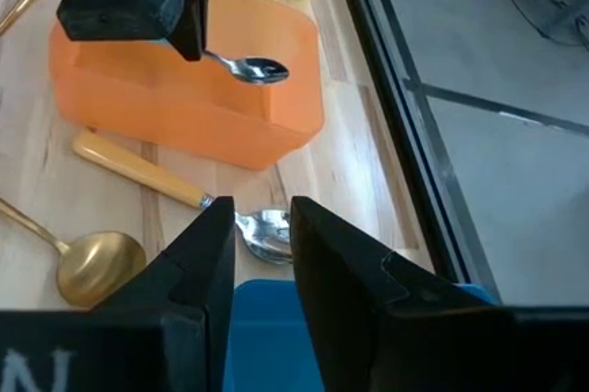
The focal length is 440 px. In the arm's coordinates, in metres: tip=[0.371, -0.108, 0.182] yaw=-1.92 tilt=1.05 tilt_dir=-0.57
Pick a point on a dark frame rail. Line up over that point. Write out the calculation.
Dark frame rail: at (395, 79)
Spot straight below the gripper: (133, 364)
Error right in the picture ≈ 0.227 m
Error up in the picture ≈ 0.276 m
Picture right, in the arm's axes = (cos(yaw), sin(yaw)) = (cos(-1.92), sin(-1.92)) = (-0.342, -0.940)
Picture up, in the arm's axes = (-sin(yaw), cos(yaw)) = (0.940, -0.342)
Move = error right · picture right + error up · picture up = 0.227 · (-0.342, -0.940) + 0.276 · (0.940, -0.342) = (0.182, -0.308) m
Target = tip + move = (0.371, -0.108) + (0.182, -0.308) = (0.553, -0.416) m
Distance to move = √(0.182² + (-0.308)²) = 0.358 m
Lined up already (within 0.02 m)? 0.358 ≥ 0.02, so no
